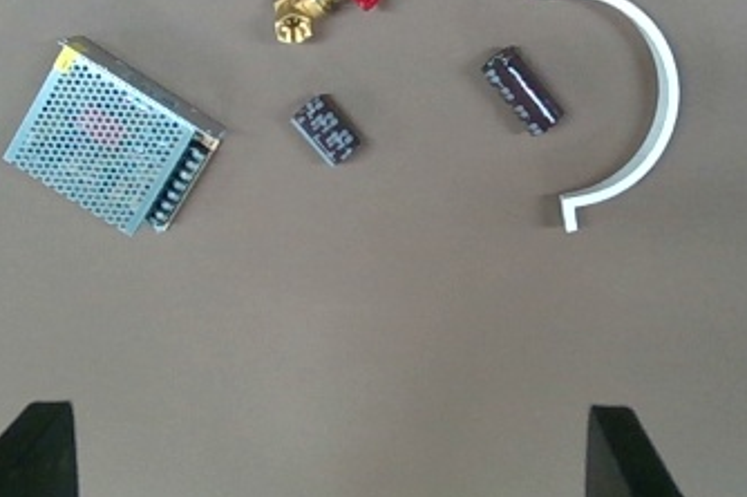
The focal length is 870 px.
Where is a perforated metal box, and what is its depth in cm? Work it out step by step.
Position in the image: (106, 137)
Edge pixels: (38, 94), (190, 187)
Apparent span = sqrt((190 - 38)^2 + (187 - 94)^2) = 178 px
True span: about 12.7 cm
Depth = focal length * true span / apparent span = 870 * 12.7 / 178 = 62.1 cm
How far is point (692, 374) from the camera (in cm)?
67.9
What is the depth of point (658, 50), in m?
0.60
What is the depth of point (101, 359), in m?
0.70
